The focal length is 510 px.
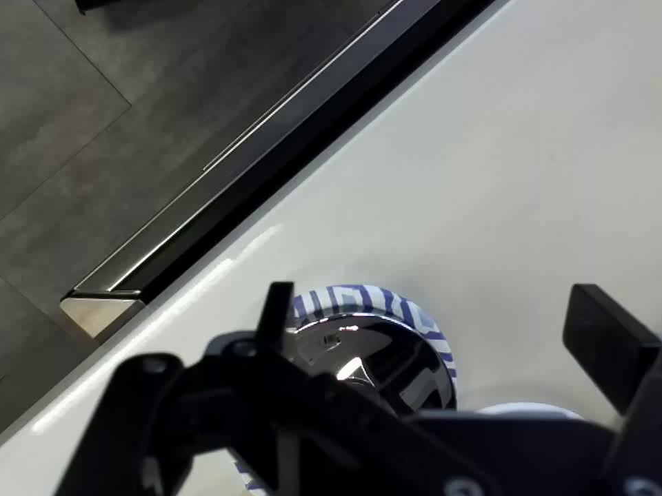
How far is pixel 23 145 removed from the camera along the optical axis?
99.2cm

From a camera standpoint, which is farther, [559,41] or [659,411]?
[559,41]

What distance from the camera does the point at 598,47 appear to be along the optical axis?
12.69 inches

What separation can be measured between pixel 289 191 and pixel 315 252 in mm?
42

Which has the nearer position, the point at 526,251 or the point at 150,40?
the point at 526,251

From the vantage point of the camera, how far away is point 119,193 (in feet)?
3.449

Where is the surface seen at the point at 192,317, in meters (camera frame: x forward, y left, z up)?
(0.314, 0.086, -0.043)

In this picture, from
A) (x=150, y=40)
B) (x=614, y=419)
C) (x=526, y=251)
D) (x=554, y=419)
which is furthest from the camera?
(x=150, y=40)

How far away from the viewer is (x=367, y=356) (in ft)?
1.015

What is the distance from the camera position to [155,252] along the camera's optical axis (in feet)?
1.042

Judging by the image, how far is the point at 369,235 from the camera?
0.323 metres

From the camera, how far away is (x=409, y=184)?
1.051 ft

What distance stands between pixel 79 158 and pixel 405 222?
0.901m

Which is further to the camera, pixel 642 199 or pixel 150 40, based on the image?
pixel 150 40

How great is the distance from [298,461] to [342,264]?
22.9 centimetres

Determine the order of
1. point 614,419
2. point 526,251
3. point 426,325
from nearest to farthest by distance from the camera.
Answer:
point 426,325
point 526,251
point 614,419

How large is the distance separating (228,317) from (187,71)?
839 mm

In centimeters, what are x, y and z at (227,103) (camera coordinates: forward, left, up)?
(105.2, 21.5, 30.0)

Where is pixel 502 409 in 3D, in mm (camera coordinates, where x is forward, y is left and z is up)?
(362, -123, -116)

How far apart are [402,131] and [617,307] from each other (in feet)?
0.649

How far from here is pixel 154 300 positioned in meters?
0.314

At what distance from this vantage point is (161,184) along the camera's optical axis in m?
1.065

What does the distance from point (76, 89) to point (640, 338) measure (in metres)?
1.087
